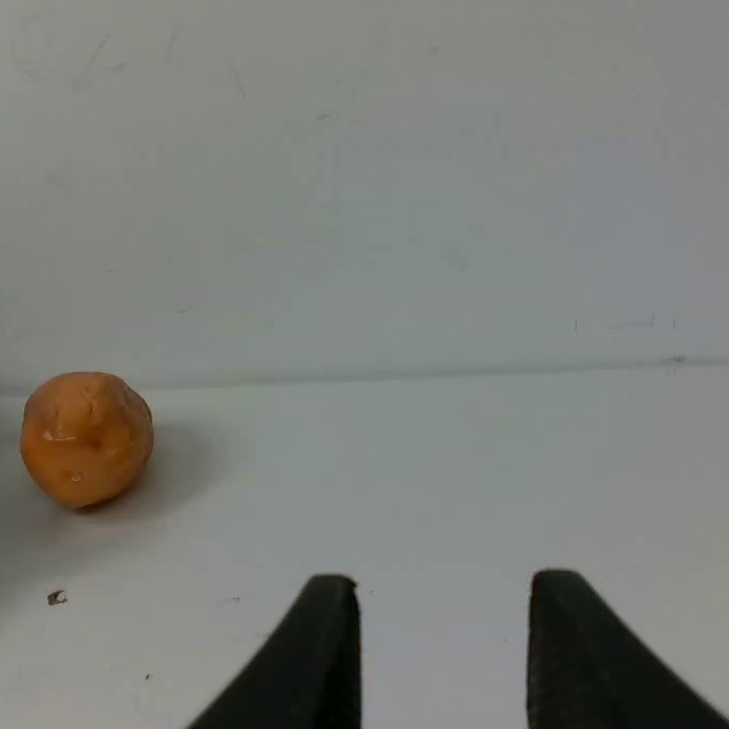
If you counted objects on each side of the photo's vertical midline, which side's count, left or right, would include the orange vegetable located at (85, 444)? left
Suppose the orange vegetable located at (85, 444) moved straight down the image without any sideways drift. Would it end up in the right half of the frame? no
